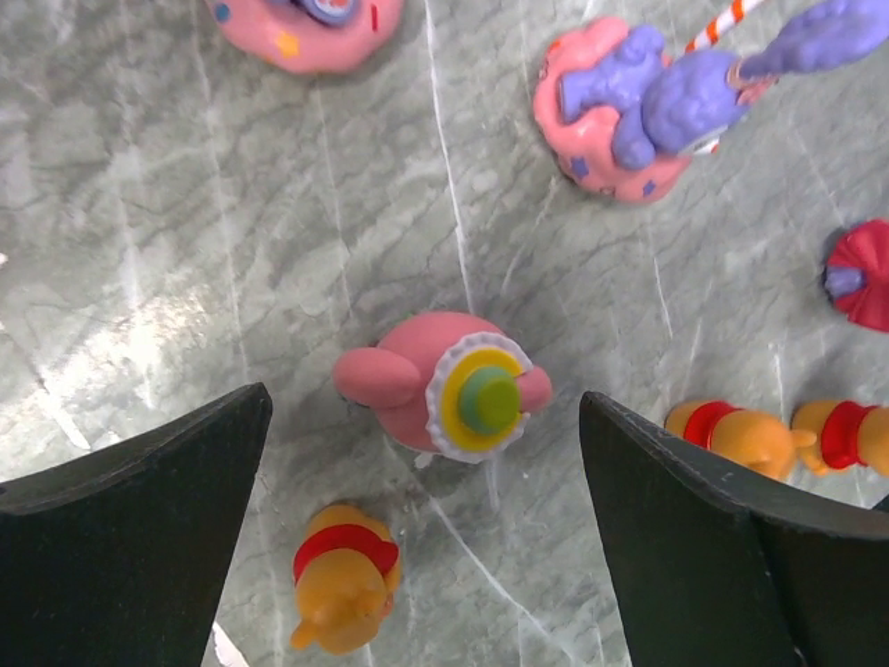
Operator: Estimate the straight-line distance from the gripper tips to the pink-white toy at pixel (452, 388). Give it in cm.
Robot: about 2.3 cm
